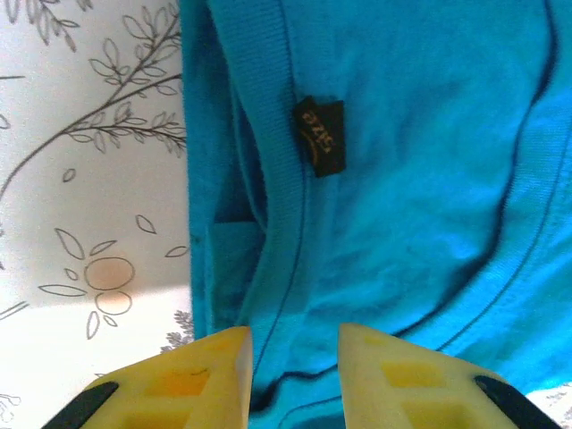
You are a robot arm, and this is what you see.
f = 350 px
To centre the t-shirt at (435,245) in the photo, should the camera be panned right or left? right
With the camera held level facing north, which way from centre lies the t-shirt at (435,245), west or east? east
